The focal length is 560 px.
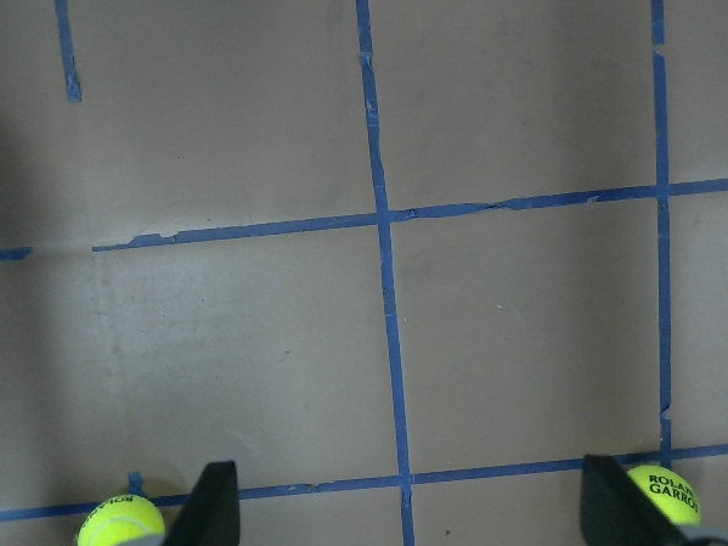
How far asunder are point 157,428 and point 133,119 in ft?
0.884

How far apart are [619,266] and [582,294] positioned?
0.039 metres

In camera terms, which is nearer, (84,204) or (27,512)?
(84,204)

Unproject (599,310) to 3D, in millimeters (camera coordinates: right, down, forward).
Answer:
(205, 33, 488)

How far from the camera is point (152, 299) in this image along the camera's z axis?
487 mm

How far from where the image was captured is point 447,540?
52.4cm

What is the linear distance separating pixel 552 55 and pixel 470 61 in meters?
0.067

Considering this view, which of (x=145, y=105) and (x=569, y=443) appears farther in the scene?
(x=569, y=443)

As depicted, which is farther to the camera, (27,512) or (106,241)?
(27,512)

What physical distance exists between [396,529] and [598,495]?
0.429 metres

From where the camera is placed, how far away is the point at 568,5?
447 mm

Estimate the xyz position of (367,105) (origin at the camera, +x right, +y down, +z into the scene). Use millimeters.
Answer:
(3, -138, 460)

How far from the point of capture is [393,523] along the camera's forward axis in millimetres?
521

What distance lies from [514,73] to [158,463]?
460mm

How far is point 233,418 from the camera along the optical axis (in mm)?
505

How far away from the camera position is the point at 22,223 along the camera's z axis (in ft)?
1.564

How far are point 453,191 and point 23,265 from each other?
0.373 meters

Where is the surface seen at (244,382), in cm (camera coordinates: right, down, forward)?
(-10.5, 9.7, 49.9)

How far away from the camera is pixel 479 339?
493 mm

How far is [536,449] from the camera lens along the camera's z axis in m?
0.509

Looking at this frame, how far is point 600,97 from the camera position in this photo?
45.9 centimetres
